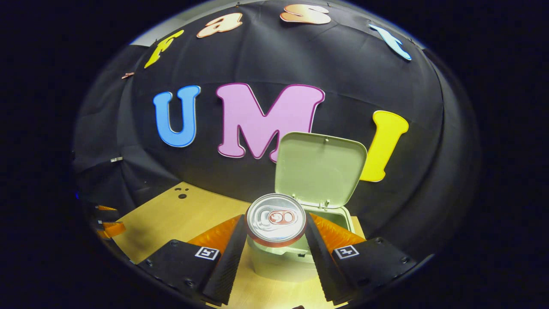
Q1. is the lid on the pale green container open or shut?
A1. it's open

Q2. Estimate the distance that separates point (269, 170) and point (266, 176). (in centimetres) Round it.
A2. Approximately 3 cm.

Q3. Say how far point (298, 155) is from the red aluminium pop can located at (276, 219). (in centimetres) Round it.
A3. Approximately 19 cm.

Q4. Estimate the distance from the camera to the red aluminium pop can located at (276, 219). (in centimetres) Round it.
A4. Approximately 11 cm.

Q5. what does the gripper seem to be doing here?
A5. grasping or placing a drink can

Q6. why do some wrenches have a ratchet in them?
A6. so you can keep turning a bolt without lifting the wrench off and resetting it each time.

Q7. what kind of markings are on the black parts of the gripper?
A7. they have small black and white square tags on them.

